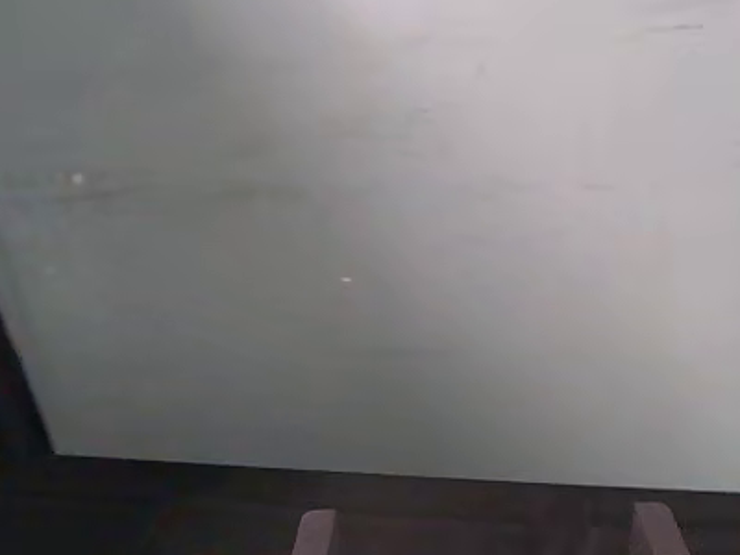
The depth at pixel (150, 141) is 82.1 centimeters.
From the viewpoint of this photo, pixel (150, 332) is 93.4 centimeters away.
Seen from the camera, pixel (313, 489) lies at a depth of 51.1 centimeters.
Comparing pixel (78, 215) and pixel (172, 54), the smaller distance from the camera belongs to pixel (172, 54).
Of pixel (117, 158) and pixel (722, 378), the one farther from the camera is pixel (117, 158).
The 3D distance between pixel (150, 141) and pixel (78, 215) comes to 14.9 centimeters.
